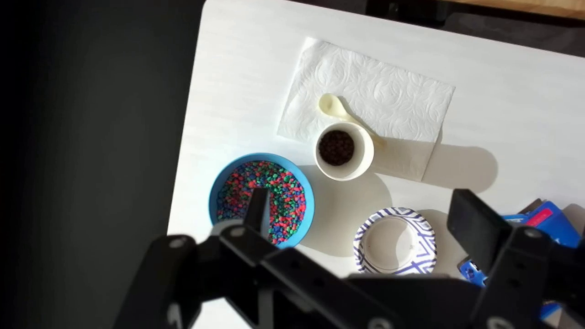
Work out which of the surface at (191, 42) and the surface at (538, 56) is closer to the camera.

The surface at (538, 56)

How far does the surface at (362, 135) sit from the surface at (292, 214)?

0.183 meters

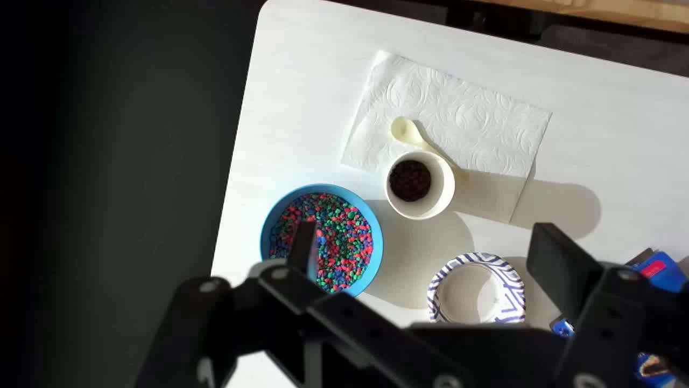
Work out which of the surface at (498, 244) and the surface at (201, 96) is closer to the camera.

The surface at (498, 244)

How far does the surface at (432, 136) sit from the surface at (501, 249)?

0.208 meters

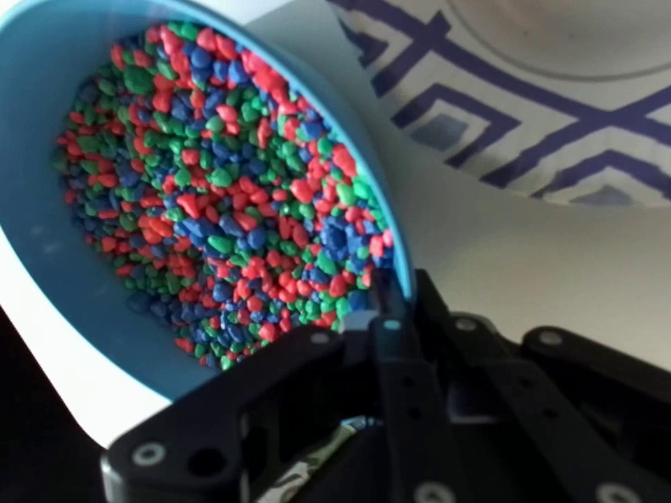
Work out which of the surface at (516, 139) and the surface at (381, 110) is closer to the camera.

The surface at (516, 139)

How far does the surface at (381, 110) sit from the surface at (460, 191)?

0.043 meters

